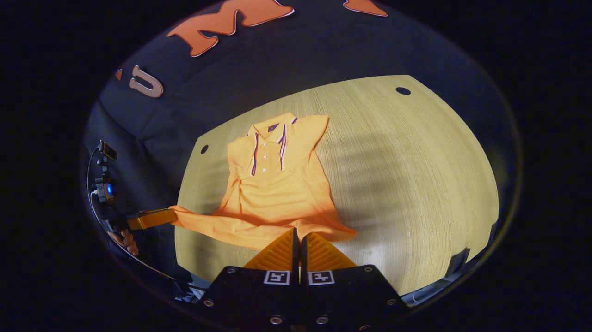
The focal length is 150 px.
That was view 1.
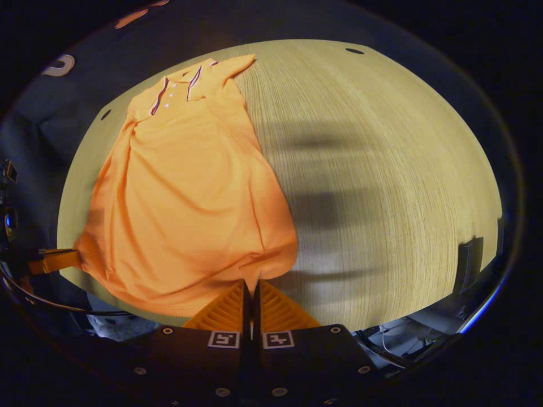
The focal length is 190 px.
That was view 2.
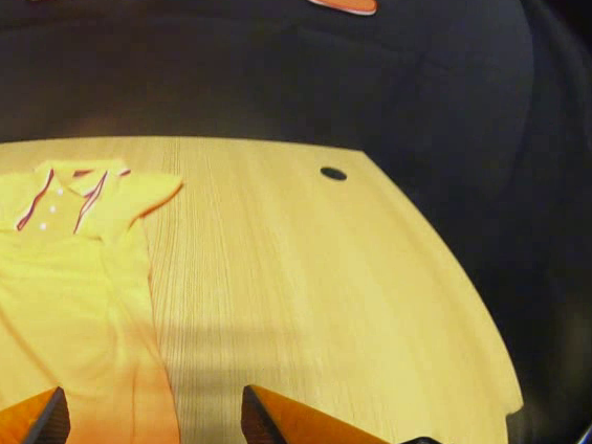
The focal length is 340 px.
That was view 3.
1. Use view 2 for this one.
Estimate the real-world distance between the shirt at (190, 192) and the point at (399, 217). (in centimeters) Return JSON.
{"estimate_cm": 21.4}
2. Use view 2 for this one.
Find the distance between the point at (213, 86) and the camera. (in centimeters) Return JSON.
{"estimate_cm": 23.4}
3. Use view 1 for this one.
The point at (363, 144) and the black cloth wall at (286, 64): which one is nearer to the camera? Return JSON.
{"estimate": "point at (363, 144)"}
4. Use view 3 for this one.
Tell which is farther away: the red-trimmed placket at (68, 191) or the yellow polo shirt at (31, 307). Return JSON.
{"estimate": "red-trimmed placket"}
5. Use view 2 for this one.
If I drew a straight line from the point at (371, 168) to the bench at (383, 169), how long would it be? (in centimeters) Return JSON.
{"estimate_cm": 1.4}
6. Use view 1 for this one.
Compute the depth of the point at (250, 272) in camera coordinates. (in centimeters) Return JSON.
{"estimate_cm": 6.3}
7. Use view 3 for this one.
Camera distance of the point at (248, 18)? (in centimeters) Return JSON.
{"estimate_cm": 51.2}
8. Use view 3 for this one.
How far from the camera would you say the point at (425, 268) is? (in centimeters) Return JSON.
{"estimate_cm": 43.5}
